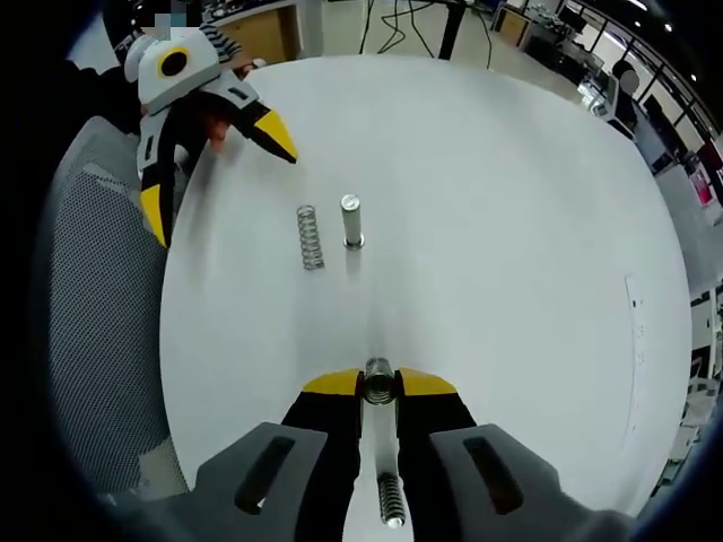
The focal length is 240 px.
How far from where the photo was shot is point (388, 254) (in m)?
0.189

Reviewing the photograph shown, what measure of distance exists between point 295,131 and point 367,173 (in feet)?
0.361

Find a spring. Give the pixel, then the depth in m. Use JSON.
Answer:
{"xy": [379, 385], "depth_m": 0.114}

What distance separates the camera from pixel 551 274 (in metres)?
0.188

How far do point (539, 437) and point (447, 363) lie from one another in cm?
13.5

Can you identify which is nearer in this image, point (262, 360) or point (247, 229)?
point (262, 360)

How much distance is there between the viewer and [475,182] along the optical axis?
21.6 centimetres

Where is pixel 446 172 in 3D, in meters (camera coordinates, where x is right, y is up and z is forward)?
(0.077, 0.096, 0.219)

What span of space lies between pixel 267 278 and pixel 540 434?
286 millimetres

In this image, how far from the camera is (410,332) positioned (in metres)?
0.170

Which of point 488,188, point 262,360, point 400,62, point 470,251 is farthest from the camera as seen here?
point 400,62

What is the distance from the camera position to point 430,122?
24.4 centimetres

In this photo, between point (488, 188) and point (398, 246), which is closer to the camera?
point (398, 246)

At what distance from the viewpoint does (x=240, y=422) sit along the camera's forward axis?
0.142m

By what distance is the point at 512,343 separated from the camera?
167 mm

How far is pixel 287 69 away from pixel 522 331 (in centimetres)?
50.6

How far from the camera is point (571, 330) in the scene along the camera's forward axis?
0.557 feet

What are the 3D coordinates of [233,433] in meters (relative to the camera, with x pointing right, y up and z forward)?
(-0.113, -0.137, 0.138)
